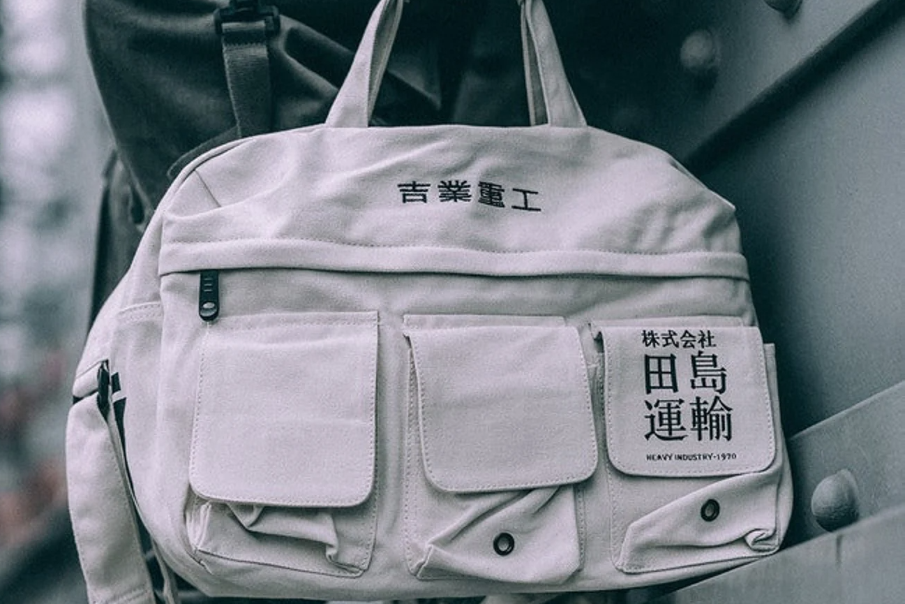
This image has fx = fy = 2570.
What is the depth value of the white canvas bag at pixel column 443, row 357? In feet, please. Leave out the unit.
5.0
